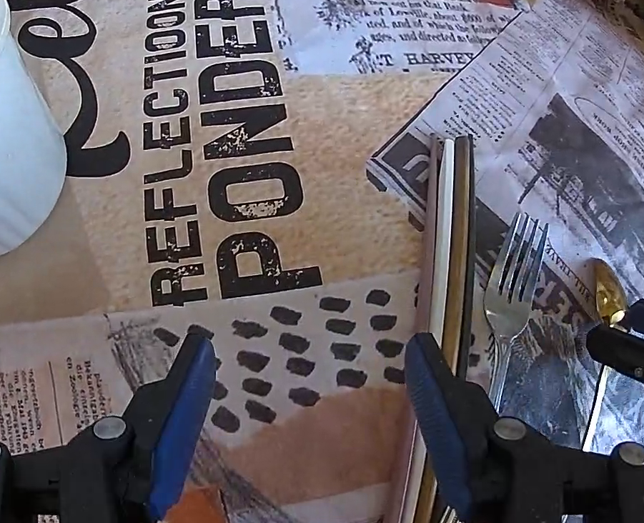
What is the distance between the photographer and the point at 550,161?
0.223 metres

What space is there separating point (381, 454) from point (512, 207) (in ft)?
0.442

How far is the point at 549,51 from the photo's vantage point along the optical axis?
25.9 centimetres

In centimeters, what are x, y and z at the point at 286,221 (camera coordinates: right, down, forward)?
(-1.5, -1.7, 19.0)

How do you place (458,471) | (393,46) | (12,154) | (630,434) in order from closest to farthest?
(458,471) < (12,154) < (630,434) < (393,46)

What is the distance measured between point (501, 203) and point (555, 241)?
37mm

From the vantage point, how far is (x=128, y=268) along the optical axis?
173 mm

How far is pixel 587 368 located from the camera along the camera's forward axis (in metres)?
0.189

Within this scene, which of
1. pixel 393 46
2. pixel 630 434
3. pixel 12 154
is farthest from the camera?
pixel 393 46

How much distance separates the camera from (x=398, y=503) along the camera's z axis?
157 mm

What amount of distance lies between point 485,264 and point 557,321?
4.8 cm

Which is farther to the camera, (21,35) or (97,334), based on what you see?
(21,35)

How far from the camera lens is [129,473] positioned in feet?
0.228

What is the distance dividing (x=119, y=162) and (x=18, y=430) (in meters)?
0.131

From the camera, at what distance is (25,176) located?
14.4cm

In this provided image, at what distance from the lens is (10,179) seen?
0.135m

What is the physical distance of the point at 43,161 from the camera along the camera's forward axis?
15.5 cm

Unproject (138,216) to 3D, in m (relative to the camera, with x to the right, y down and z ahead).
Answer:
(-0.080, -0.019, 0.180)

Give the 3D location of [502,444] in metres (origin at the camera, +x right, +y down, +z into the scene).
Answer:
(0.034, 0.035, 0.073)

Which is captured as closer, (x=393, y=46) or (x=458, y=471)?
(x=458, y=471)

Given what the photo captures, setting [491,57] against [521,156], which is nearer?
[521,156]

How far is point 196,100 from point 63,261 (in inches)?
3.99
